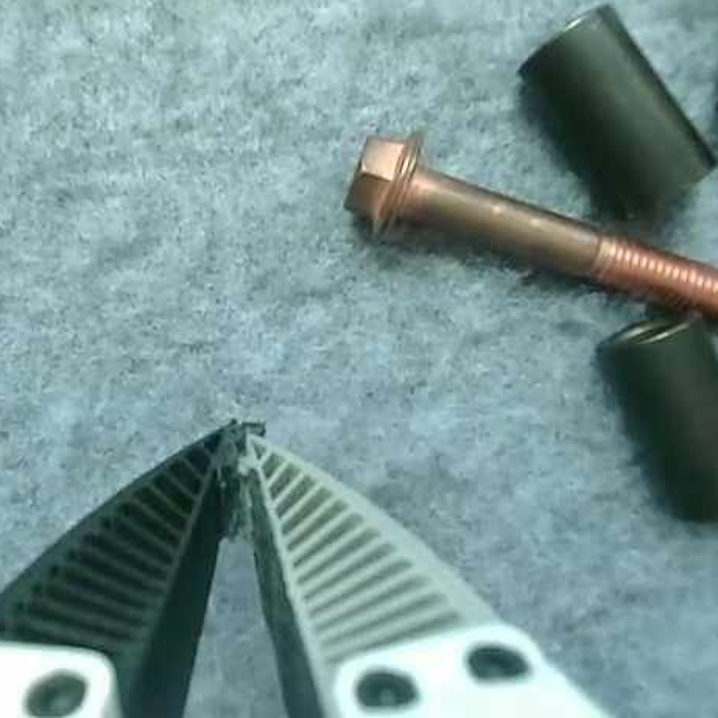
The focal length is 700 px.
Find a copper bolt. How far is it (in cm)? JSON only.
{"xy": [531, 228], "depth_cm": 13.1}
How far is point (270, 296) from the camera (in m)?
0.144
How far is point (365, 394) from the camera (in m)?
0.142
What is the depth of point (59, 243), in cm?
14.9
